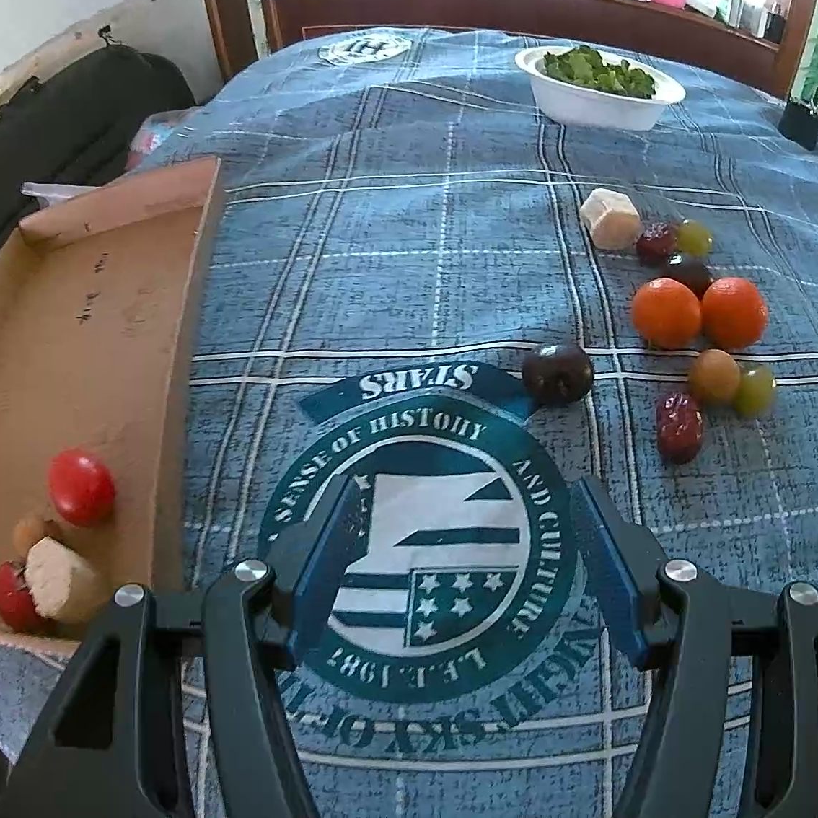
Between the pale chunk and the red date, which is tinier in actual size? red date
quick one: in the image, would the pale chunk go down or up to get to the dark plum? down
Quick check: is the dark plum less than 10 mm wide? No
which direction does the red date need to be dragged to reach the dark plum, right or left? left
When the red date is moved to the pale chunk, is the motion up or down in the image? up
